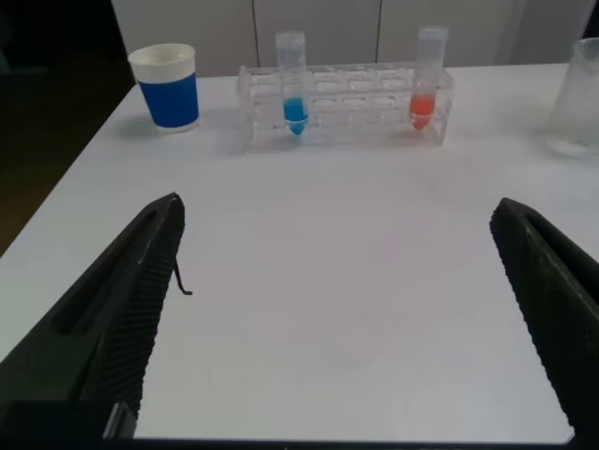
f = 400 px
camera range to point (570, 399): 3 inches
point (503, 191) range from camera: 16 inches
Euclidean point (570, 399)–point (381, 190): 13 inches
